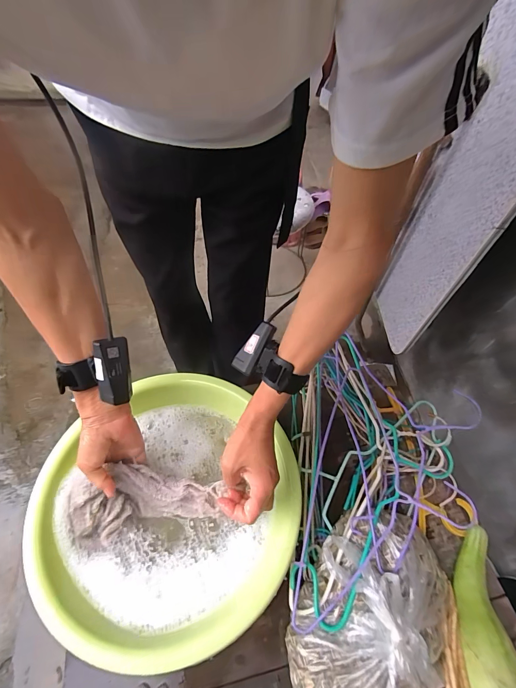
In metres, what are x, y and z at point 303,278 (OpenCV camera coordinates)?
(0.202, -0.291, 1.426)

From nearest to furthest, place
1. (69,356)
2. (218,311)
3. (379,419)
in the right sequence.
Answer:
(69,356)
(379,419)
(218,311)

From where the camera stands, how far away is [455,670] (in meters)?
0.38

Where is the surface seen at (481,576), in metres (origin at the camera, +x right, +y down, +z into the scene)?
(0.302, 0.315, 0.432)

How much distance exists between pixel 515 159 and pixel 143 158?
22.87 inches

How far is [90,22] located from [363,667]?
616 millimetres

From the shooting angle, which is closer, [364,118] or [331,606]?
[364,118]

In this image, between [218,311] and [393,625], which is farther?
[218,311]

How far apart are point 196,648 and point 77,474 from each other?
0.838 ft

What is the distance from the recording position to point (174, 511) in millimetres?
453

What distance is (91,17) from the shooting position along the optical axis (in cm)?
19.4

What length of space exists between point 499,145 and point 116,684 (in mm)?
953

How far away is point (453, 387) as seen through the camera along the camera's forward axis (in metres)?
0.92

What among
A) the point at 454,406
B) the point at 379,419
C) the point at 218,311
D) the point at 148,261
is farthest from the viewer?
the point at 454,406

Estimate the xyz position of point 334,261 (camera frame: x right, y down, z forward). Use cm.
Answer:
(7.4, -8.0, 30.9)

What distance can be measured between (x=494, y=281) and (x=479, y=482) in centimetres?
49.7

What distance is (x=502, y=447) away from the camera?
751 millimetres

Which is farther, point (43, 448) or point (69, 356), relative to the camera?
point (43, 448)

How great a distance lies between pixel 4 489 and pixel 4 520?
10.8 cm

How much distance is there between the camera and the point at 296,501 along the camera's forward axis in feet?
1.39

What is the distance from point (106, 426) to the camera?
0.38 meters

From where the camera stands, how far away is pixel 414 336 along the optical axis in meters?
0.77

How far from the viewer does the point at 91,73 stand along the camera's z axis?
23.7cm
